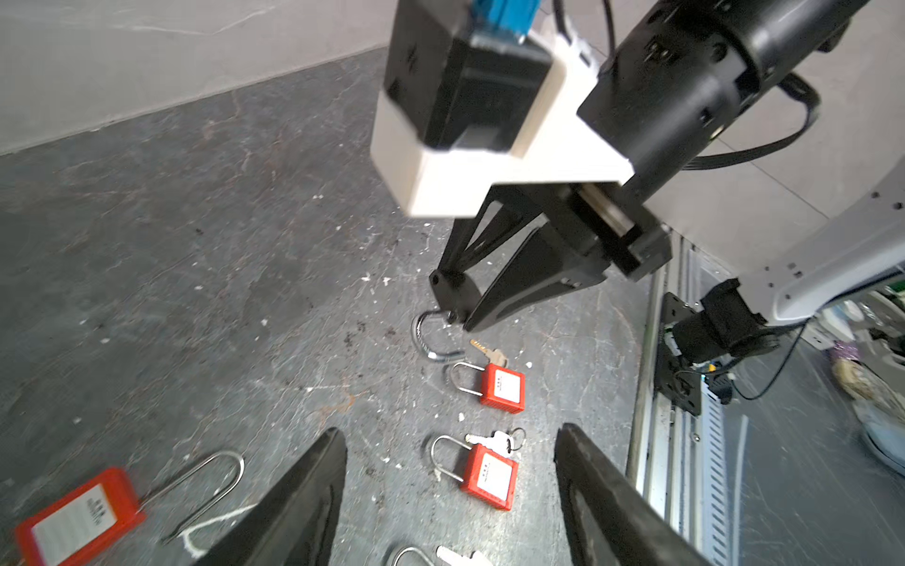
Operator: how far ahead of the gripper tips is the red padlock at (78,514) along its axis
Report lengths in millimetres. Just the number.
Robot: 55
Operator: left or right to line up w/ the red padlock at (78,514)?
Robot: left
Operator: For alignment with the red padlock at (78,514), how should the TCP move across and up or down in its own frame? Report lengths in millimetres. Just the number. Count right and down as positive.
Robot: (-232, 131)
